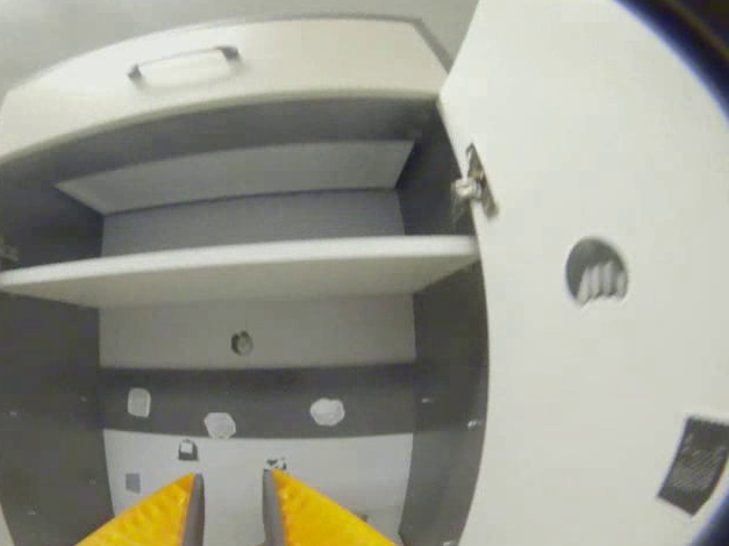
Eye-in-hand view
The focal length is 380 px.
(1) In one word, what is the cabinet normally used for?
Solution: Storage
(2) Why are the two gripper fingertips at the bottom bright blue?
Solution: They aren't blue; the fingertips are orange.
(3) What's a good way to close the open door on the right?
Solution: Push it gently on its flat face and keep clear of the hinge.
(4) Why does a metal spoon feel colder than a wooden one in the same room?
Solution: Metal conducts heat away from your hand faster than wood does.
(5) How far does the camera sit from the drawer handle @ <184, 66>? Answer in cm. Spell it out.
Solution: Twenty-eight centimetres
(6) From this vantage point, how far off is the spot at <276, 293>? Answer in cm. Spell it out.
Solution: Forty-five centimetres
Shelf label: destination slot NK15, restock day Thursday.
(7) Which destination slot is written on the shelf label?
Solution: The destination slot is NK15.
